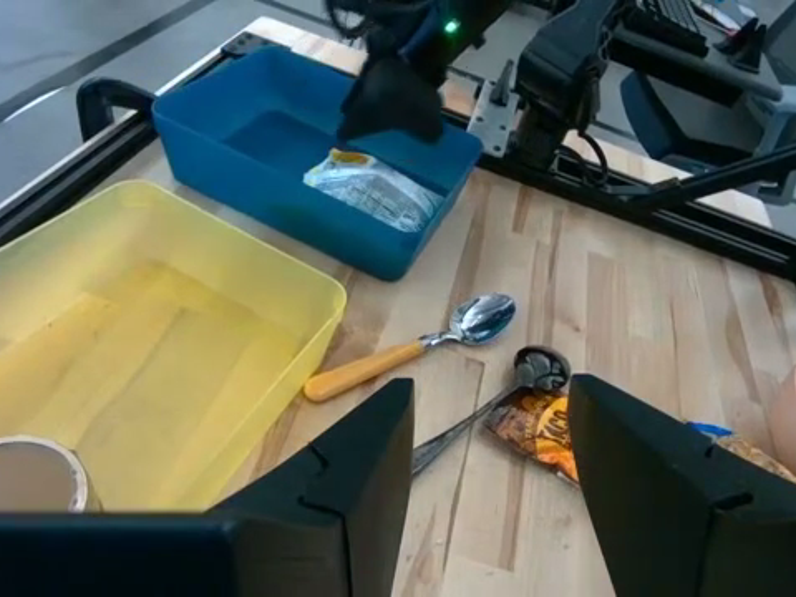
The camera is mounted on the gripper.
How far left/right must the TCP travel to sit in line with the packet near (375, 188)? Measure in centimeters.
7.1 to the left
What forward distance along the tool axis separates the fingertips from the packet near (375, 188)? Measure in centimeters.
37.7
